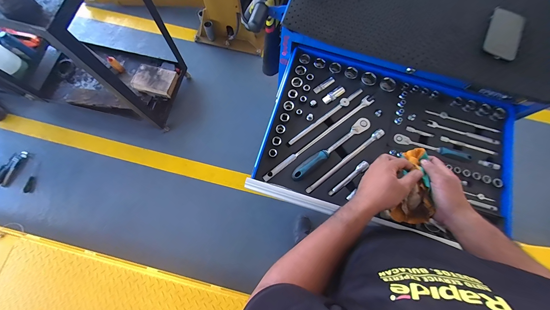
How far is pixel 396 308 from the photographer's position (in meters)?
0.187

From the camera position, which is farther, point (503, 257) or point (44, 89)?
point (44, 89)

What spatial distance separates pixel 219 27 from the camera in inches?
64.44

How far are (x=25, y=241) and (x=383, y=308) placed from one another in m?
1.747

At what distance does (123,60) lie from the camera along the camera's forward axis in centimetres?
163.6

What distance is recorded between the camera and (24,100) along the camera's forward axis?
64.39 inches

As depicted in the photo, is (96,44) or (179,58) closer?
(179,58)

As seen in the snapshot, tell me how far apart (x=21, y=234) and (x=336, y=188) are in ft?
5.514

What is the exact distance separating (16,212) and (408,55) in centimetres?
221.6

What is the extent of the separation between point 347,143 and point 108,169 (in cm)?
153.1

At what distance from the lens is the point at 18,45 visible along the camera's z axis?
1547mm

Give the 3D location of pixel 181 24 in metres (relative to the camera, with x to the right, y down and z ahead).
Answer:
(-0.738, -1.037, 1.848)

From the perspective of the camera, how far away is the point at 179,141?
1646mm

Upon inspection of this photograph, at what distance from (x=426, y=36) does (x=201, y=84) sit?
56.81 inches

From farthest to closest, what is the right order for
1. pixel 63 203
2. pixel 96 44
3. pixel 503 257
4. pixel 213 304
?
pixel 96 44, pixel 63 203, pixel 213 304, pixel 503 257

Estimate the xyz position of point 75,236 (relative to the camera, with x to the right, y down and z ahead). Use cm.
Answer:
(-118.8, 48.2, 138.4)

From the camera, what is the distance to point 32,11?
0.760 metres

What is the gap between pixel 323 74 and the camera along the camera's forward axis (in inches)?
24.60

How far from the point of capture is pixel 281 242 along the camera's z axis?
134.5 centimetres

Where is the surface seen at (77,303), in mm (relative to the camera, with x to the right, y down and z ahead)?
(-948, 711, 1119)

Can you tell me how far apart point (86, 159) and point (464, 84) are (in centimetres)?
194.0

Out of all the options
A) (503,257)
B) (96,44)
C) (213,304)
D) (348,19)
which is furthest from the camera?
(96,44)

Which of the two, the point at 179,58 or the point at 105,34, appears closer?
the point at 179,58
